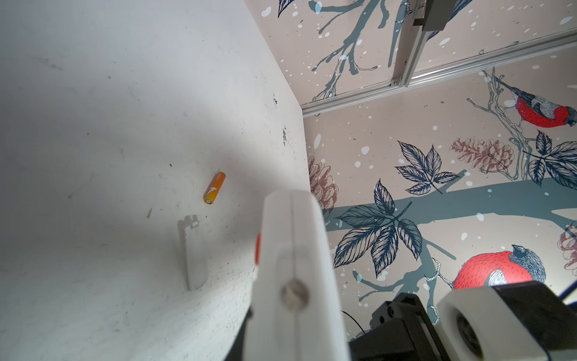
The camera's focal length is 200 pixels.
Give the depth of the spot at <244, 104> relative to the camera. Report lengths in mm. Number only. 365
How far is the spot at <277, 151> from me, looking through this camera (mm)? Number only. 496
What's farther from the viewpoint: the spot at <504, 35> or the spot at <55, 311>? spot at <504, 35>
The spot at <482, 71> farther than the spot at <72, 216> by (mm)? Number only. 610
